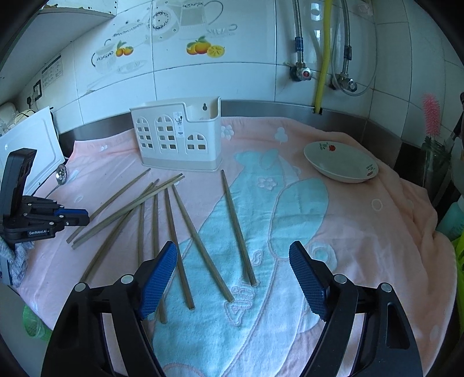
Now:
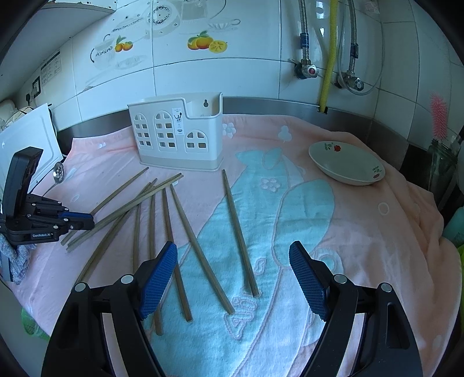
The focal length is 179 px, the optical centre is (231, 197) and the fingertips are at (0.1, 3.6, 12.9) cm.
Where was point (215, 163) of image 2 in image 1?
[214, 164]
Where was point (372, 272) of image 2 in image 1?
[365, 264]
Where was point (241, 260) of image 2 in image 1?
[240, 253]
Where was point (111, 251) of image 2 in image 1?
[116, 247]
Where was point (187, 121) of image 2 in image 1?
[187, 124]
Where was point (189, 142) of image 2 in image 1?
[190, 144]
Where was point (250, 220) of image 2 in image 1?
[247, 216]
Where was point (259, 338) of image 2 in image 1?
[257, 325]
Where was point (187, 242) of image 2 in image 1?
[189, 237]
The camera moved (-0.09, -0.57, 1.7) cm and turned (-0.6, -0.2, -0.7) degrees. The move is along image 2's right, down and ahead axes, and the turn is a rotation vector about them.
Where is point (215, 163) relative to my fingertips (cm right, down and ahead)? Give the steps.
Same point in image 1: (214, 164)
Lens distortion: small
Without the rotation = (214, 164) rotated by (0.6, 0.2, 0.7) degrees = (215, 162)
Disparity in y = 162 - 163 = -1 px, too small to triangulate
Depth by eye: about 33.3 cm
Right of the camera = (x - centre x) * depth / focal length = (215 - 231) * 33.3 / 179 = -3.0 cm
Down from the camera = (y - centre y) * depth / focal length = (163 - 197) * 33.3 / 179 = -6.3 cm
Offset = (right, down, depth) - fingertips = (-3.0, -6.3, 33.3) - (0.1, 3.6, 12.9) = (-3.1, -9.9, 20.4) cm
Between the fingers? no
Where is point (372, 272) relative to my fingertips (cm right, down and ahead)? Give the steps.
Same point in image 1: (365, 264)
Lens distortion: too large to triangulate
Depth by eye: about 15.2 cm
Right of the camera: about 17.2 cm
Down from the camera: about 9.1 cm
Offset = (right, down, depth) - fingertips = (17.2, 9.1, 15.2) - (0.1, 3.6, 12.9) = (17.1, 5.5, 2.3) cm
Between the fingers? no
